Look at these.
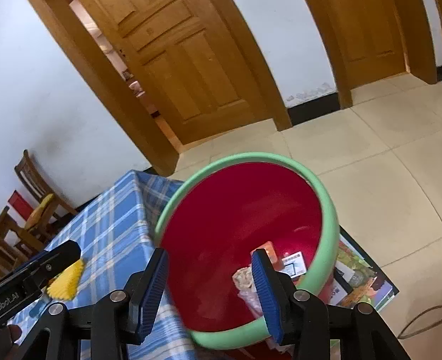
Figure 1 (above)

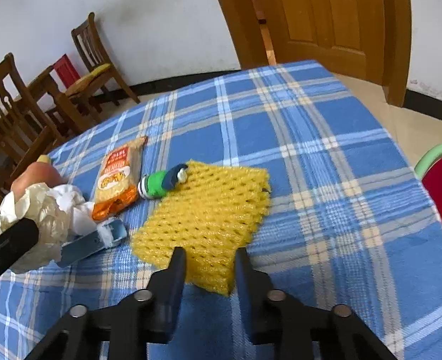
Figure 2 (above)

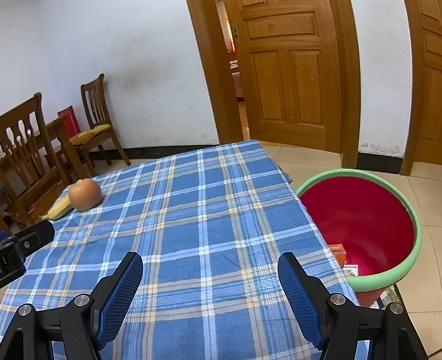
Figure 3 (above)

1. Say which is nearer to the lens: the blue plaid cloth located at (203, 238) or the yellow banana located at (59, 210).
The blue plaid cloth
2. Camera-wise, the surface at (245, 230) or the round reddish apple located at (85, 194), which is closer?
The surface at (245, 230)
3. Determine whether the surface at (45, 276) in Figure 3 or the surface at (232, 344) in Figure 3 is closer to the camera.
The surface at (232, 344) in Figure 3
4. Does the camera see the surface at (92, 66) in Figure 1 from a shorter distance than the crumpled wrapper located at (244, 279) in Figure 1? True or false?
False
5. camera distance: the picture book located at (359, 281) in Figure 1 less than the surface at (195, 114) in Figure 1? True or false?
True
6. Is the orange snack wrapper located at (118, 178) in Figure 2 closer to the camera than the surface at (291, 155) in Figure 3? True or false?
True
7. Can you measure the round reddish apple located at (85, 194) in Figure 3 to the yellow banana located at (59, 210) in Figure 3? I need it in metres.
0.10 metres
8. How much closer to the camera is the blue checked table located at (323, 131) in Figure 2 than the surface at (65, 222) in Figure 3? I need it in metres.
0.21 metres
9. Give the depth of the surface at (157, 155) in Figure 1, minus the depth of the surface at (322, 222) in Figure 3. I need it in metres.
1.03 metres
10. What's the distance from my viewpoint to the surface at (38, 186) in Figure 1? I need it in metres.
1.49 metres
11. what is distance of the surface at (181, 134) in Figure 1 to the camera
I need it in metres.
1.74 metres
